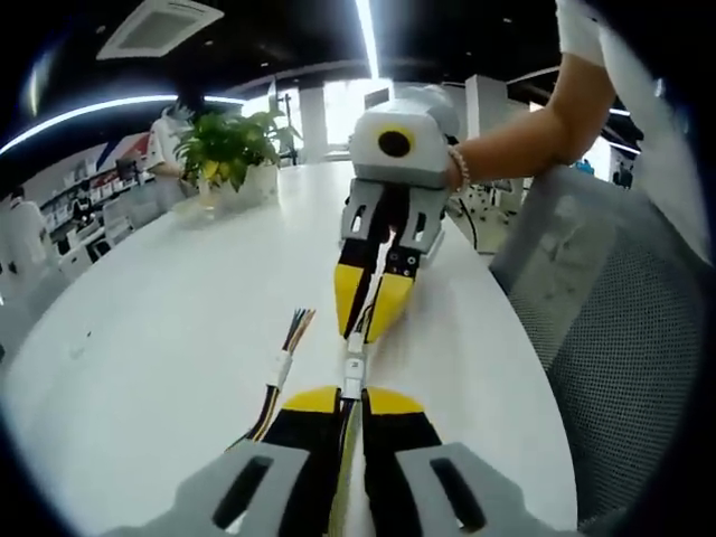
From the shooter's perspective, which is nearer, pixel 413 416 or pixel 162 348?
pixel 413 416

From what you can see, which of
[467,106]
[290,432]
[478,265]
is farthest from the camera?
[467,106]

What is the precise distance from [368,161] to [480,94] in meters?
5.18

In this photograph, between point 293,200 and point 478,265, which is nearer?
point 478,265

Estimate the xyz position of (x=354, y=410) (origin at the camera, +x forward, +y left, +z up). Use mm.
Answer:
(114, 1, -72)

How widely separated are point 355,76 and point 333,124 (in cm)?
134.4

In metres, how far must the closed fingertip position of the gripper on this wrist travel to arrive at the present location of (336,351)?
0.07

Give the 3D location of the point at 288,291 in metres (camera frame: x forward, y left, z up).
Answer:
(0.268, 0.079, -0.016)

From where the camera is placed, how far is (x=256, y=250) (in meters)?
0.38

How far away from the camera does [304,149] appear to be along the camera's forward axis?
4.93 m

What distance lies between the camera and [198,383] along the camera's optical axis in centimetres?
15.8

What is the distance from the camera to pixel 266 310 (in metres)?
0.24

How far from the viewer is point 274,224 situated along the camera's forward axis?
47.8 cm

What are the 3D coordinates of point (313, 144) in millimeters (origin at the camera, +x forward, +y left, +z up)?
(4868, 989, 3107)

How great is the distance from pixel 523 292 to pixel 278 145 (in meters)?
0.72

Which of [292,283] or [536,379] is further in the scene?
[292,283]

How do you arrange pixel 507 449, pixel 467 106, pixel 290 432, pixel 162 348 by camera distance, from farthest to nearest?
pixel 467 106
pixel 162 348
pixel 507 449
pixel 290 432

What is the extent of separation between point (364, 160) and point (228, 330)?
205 millimetres

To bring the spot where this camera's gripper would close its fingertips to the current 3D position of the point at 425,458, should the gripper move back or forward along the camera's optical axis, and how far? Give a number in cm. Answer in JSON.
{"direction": "back", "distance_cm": 7.5}

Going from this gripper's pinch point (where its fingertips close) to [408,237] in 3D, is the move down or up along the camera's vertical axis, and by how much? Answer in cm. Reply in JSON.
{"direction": "up", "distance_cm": 7.9}

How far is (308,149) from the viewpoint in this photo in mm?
4918

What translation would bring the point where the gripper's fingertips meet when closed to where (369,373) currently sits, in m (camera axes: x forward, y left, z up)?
(0.047, -0.013, -0.023)

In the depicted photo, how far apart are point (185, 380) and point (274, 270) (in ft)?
0.63

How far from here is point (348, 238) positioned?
0.17 metres

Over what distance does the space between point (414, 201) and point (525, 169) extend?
0.18 meters

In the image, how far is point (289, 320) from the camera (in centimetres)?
22.6

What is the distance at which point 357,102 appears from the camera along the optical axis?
4.30 m
